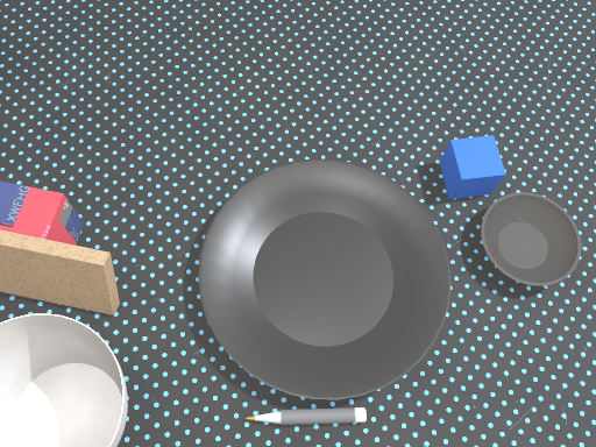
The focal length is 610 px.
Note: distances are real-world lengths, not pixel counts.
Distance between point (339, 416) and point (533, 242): 27 cm
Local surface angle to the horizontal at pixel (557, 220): 47 deg
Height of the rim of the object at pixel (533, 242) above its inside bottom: 2 cm
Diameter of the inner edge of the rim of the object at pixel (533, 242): 9 cm
